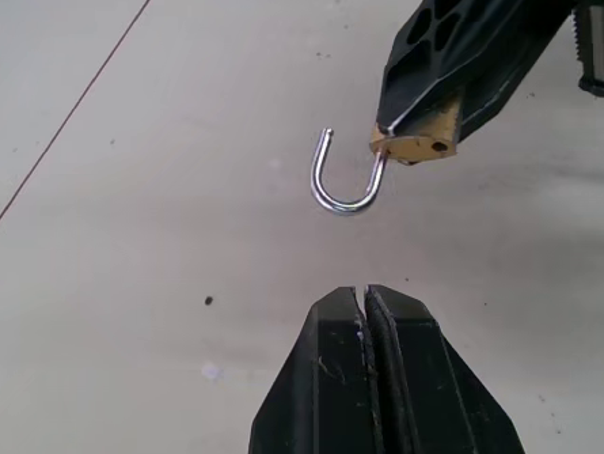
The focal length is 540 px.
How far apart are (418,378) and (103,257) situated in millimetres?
158

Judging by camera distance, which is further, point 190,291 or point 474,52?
point 190,291

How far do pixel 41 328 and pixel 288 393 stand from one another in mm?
141

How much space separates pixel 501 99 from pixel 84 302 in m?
0.15

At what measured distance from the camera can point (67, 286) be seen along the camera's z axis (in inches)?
7.46

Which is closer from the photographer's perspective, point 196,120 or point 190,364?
point 190,364

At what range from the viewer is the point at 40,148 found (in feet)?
0.78

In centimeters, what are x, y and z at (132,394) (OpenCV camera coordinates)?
(-5.2, 5.1, 16.1)

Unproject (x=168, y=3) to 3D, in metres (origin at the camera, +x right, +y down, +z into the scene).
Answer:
(-0.075, -0.126, 0.311)

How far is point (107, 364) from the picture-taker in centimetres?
16.8

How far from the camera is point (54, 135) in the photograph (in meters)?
0.24

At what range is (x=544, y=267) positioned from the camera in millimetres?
186

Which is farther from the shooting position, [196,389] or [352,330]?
[196,389]

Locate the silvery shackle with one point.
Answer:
(345, 207)

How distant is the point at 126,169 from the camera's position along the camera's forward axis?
227 millimetres

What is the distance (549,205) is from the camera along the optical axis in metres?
0.20

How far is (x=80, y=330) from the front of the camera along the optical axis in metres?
0.18

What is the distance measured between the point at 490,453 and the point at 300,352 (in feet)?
0.09
